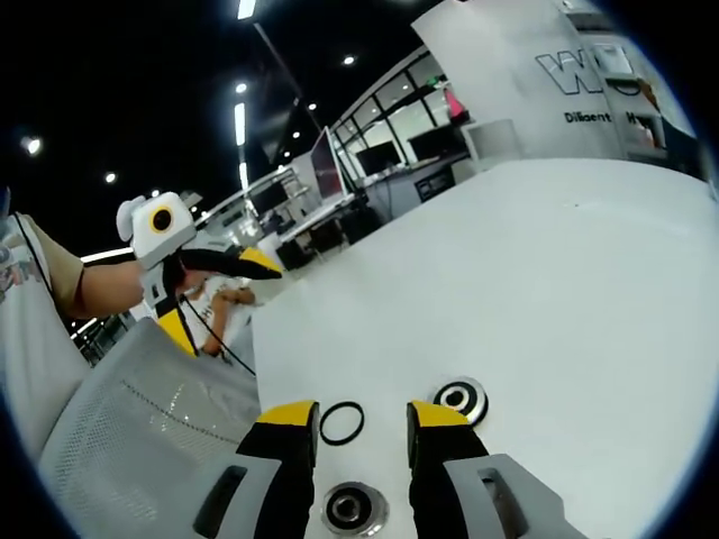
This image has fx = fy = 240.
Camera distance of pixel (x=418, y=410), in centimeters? About 9.5 cm.
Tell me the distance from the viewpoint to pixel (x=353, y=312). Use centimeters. About 34.1 cm.
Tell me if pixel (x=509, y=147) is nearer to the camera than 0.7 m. No.
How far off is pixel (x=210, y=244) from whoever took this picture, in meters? About 0.217 m.
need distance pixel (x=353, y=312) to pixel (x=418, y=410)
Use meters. About 0.249 m.
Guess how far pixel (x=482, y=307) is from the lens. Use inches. About 9.0 in.
